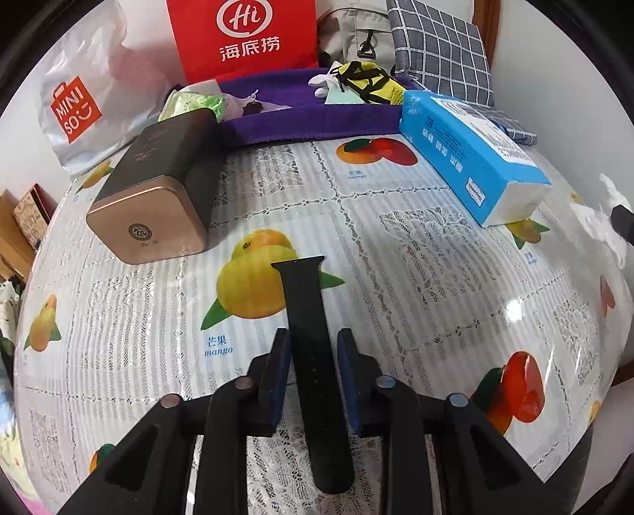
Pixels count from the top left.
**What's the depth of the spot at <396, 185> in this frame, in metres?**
0.188

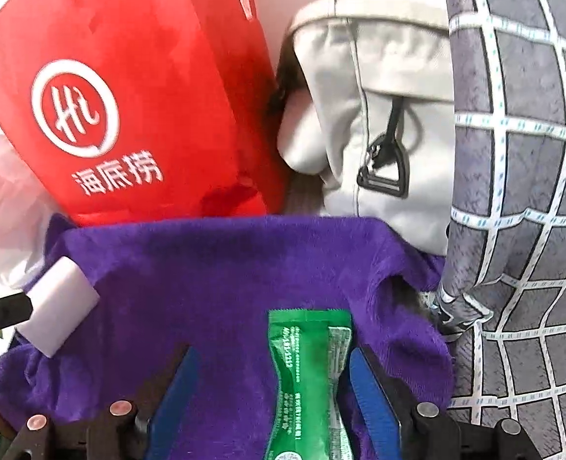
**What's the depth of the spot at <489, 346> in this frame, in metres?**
0.133

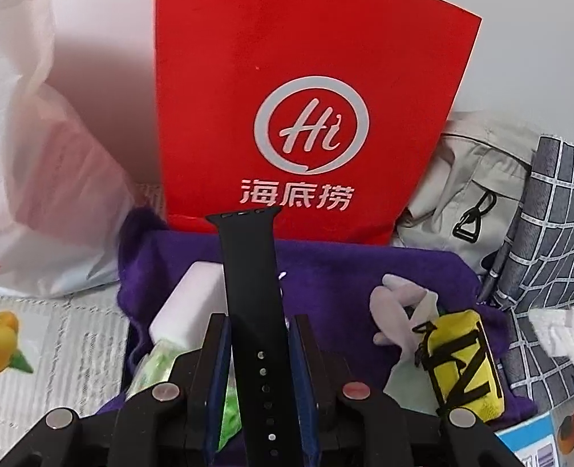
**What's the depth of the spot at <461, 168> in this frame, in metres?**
0.319

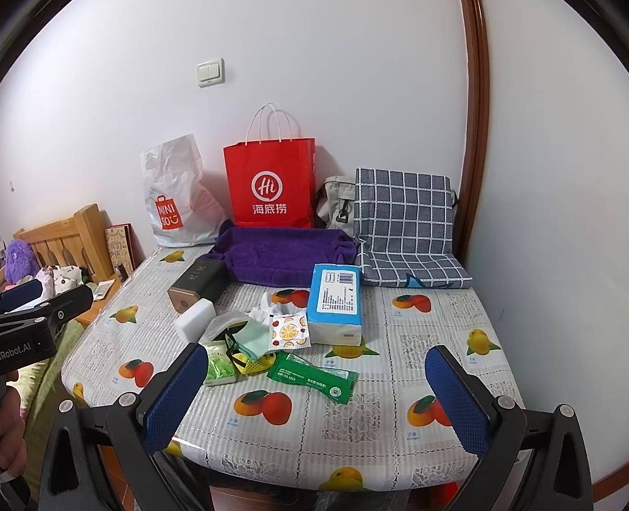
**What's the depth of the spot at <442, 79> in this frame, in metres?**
0.562

